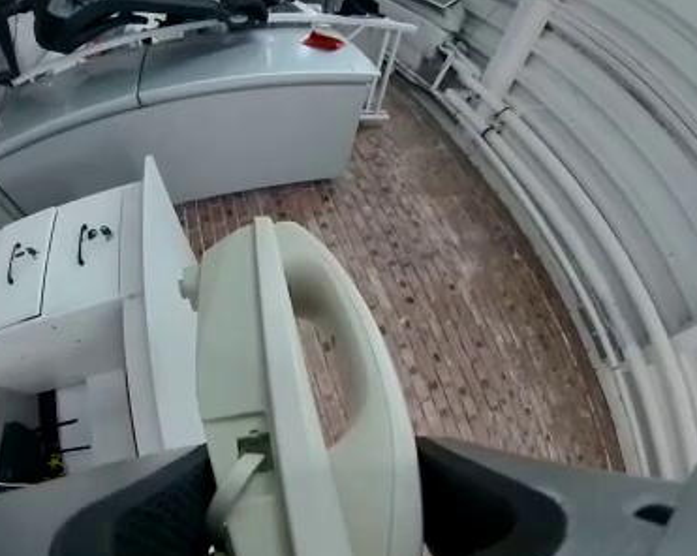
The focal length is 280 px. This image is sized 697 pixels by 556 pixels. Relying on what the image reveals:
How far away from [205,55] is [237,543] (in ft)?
4.13

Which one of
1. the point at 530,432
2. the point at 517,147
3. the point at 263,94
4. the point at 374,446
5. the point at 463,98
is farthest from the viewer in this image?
the point at 463,98

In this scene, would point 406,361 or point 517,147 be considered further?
point 517,147

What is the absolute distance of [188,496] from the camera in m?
0.07

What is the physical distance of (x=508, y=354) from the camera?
1186 millimetres

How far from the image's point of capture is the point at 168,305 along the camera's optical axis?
48.0 centimetres

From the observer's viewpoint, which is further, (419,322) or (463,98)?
(463,98)

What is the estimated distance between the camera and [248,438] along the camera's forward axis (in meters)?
0.08

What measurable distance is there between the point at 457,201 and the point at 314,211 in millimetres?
832

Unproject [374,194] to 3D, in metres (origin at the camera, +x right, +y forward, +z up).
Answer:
(0.139, 1.465, 0.433)

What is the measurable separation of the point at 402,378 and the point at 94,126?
1.39 metres

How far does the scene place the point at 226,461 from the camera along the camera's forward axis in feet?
0.25

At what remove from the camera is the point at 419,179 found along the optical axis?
5.284 feet

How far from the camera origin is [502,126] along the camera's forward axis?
1.57 m

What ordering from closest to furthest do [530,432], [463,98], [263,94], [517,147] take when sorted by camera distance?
[263,94] → [530,432] → [517,147] → [463,98]

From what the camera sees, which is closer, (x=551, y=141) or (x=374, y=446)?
(x=374, y=446)

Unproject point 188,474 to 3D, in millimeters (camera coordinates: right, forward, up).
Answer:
(-51, 71, -64)

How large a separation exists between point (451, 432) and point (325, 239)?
94.6 cm

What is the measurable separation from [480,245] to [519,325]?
456 millimetres

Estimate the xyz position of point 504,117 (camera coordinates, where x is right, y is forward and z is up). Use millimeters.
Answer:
(923, 1494, 944)

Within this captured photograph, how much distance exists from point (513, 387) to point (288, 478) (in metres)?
1.34

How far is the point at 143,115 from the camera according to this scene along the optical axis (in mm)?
723

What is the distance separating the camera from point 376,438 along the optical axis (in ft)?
0.28
